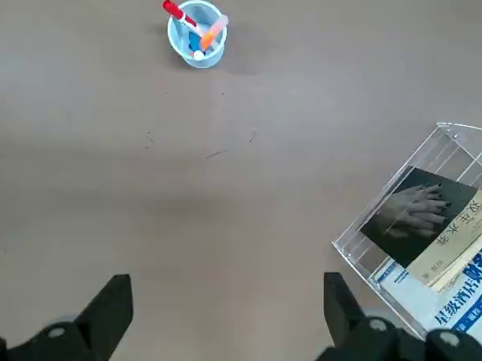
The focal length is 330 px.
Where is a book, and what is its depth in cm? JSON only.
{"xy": [435, 220], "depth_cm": 51.0}
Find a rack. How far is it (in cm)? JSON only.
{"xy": [476, 157], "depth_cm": 62.9}
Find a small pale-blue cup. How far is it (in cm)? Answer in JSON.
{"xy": [203, 12], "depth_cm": 51.3}
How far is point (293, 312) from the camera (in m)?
0.66
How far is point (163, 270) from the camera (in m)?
0.64
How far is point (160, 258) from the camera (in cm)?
63.6
